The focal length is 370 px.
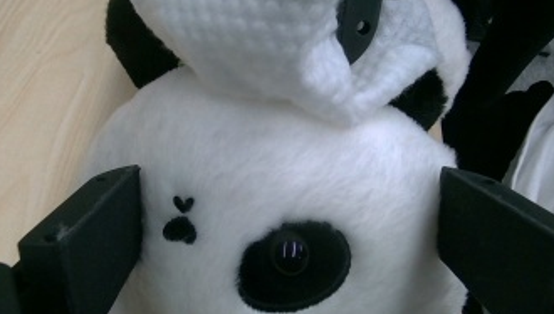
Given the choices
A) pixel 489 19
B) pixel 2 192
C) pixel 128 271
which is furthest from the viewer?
pixel 489 19

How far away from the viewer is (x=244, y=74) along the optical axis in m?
0.080

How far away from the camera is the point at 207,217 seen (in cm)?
9.1

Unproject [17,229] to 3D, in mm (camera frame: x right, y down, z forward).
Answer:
(-128, 36, 171)

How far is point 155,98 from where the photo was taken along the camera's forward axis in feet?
0.286

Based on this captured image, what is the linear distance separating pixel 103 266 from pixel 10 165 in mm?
158

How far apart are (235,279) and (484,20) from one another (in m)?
1.471

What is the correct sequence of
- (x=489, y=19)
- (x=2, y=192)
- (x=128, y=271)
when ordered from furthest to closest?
(x=489, y=19), (x=2, y=192), (x=128, y=271)

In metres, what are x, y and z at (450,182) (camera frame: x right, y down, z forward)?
(0.040, 0.006, 0.086)

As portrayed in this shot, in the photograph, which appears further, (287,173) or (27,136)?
(27,136)

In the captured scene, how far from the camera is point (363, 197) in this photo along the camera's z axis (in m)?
0.092

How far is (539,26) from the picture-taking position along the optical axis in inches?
15.72

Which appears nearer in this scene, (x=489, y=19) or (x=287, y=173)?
(x=287, y=173)

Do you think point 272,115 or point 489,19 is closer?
point 272,115

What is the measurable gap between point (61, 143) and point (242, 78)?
160mm

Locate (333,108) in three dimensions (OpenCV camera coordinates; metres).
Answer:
(0.013, -0.011, 0.085)

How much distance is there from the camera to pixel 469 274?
0.081 meters

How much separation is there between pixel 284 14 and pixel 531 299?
68mm

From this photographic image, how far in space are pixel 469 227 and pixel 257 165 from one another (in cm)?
4.8

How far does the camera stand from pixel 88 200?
6.9 centimetres

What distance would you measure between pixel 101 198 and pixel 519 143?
14.50 inches

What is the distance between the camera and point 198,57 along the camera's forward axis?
0.080m

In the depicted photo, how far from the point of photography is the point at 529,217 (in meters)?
0.066
